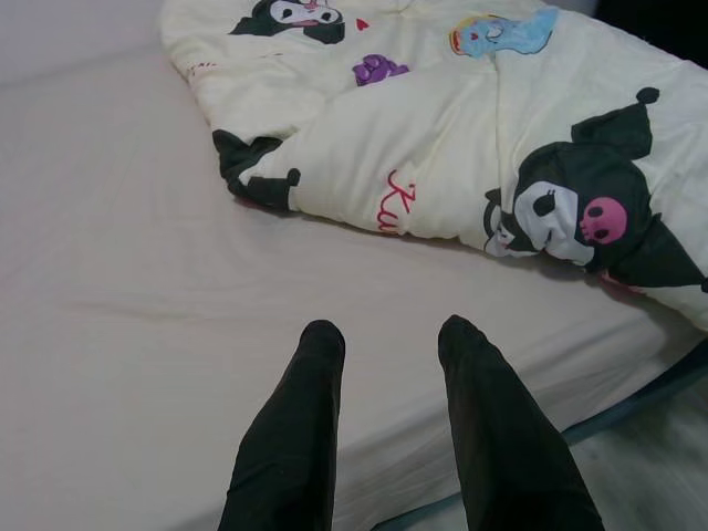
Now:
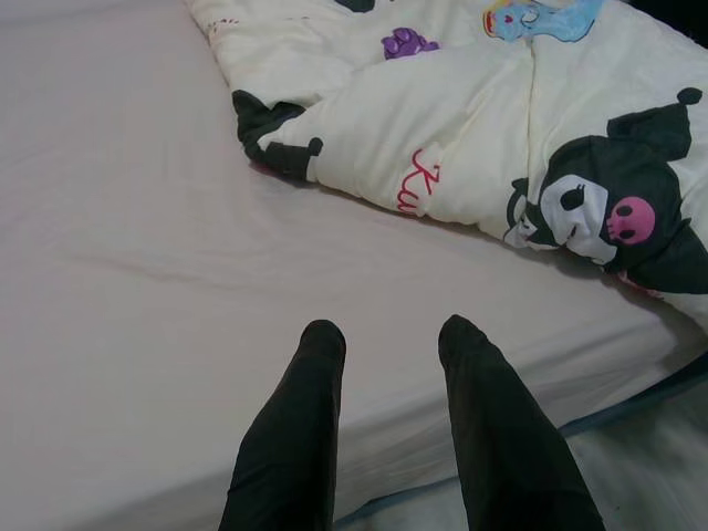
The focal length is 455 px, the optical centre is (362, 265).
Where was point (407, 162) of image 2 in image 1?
[383, 183]
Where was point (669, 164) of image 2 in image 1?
[634, 162]
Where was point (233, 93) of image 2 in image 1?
[214, 133]
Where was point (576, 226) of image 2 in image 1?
[552, 230]
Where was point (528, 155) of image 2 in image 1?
[498, 166]
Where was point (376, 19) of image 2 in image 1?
[347, 49]
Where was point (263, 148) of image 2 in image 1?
[245, 183]
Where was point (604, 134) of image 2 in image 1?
[569, 139]
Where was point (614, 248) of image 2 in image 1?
[591, 248]
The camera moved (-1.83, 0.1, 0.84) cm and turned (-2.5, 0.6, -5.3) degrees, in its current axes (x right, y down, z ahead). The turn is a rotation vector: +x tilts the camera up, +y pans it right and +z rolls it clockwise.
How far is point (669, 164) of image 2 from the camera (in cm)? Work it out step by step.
Match in image 1: (634, 162)
Lens distortion: small
With the camera's turn undone = (634, 162) rotated by (2.5, -0.6, 5.3) degrees = (639, 167)
Parallax in x = 639 - 669 = -30 px
Pixels from centre = 639 - 362 = 277 px
Depth = (focal length * move right - pixels from centre * move ahead) / parallax = (455 * (-1.83) - 277 * 0.84) / (-30) = (-832.65 - 232.68) / (-30) = -1065.33 / (-30) = 35.5 cm
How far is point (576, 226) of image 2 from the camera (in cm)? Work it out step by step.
Match in image 1: (552, 230)
Lens distortion: small
With the camera's turn undone = (552, 230) rotated by (2.5, -0.6, 5.3) degrees = (550, 228)
Parallax in x = 550 - 576 = -26 px
Pixels from centre = 550 - 362 = 188 px
Depth = (focal length * move right - pixels from centre * move ahead) / parallax = (455 * (-1.83) - 188 * 0.84) / (-26) = (-832.65 - 157.92) / (-26) = -990.57 / (-26) = 38.1 cm
